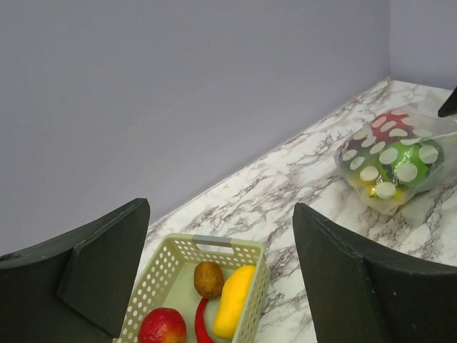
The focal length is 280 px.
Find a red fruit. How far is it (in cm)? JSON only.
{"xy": [164, 325], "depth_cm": 41.7}
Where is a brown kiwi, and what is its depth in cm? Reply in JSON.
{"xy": [208, 278], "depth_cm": 48.2}
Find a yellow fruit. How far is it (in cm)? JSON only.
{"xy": [235, 289], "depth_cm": 43.4}
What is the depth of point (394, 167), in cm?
45.0
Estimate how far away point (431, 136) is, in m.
0.46
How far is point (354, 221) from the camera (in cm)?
52.3
